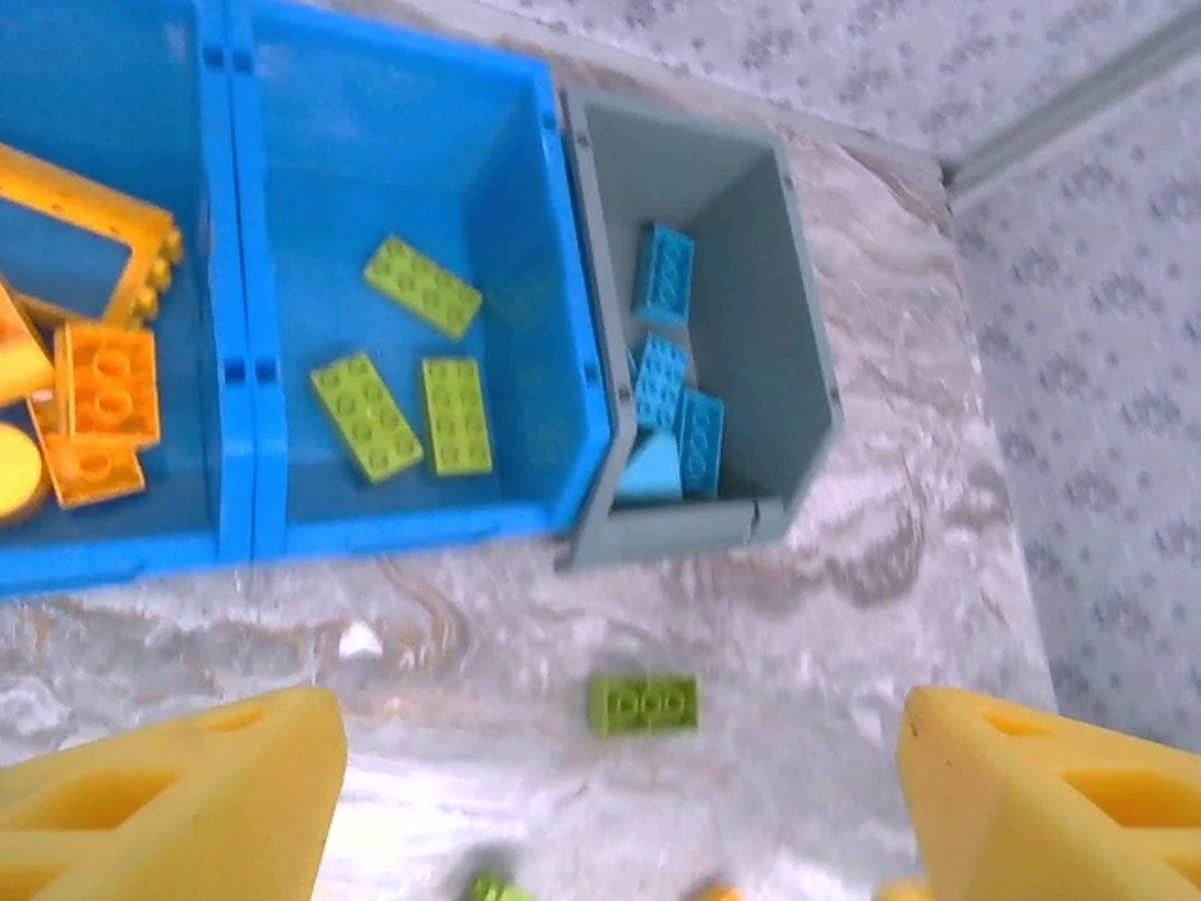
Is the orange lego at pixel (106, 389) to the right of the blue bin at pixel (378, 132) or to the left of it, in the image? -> left
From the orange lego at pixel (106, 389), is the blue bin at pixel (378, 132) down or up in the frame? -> up
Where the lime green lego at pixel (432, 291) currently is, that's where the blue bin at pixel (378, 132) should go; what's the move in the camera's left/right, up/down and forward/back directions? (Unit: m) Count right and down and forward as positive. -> [0.021, 0.079, 0.034]
